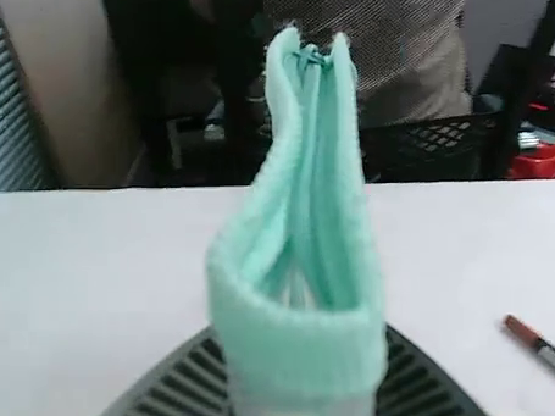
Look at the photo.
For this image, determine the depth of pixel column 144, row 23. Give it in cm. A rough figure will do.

154cm

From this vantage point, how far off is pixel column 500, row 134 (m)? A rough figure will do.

0.83m

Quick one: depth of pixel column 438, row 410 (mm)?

95mm

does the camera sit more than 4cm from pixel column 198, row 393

yes

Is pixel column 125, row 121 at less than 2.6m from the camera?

yes

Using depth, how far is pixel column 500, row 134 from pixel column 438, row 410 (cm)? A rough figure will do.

82cm

